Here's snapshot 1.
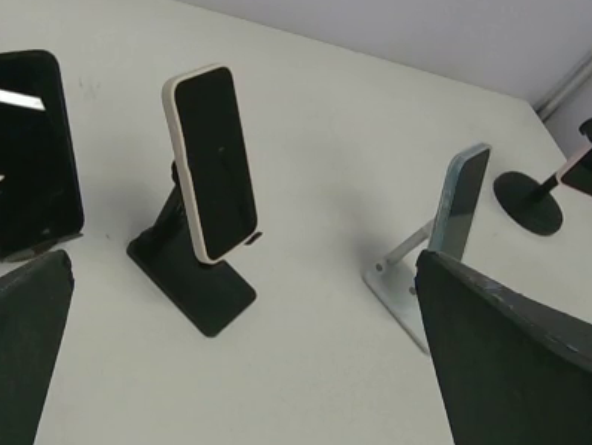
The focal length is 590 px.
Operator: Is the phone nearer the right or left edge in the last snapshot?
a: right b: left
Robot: b
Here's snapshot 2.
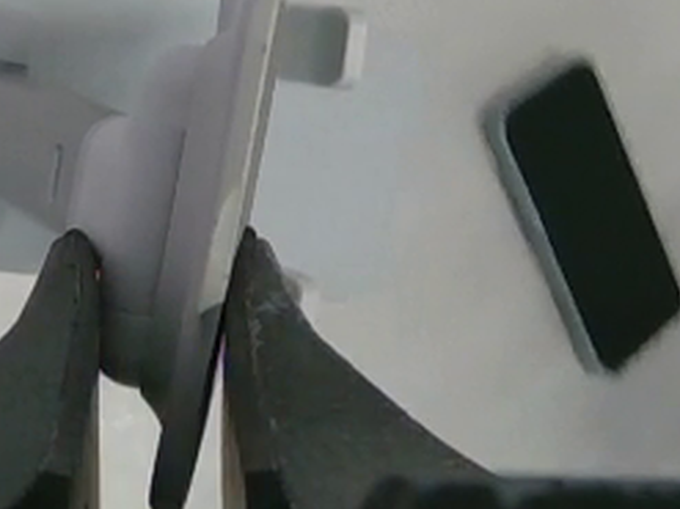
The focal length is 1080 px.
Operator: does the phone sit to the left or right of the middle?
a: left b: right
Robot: b
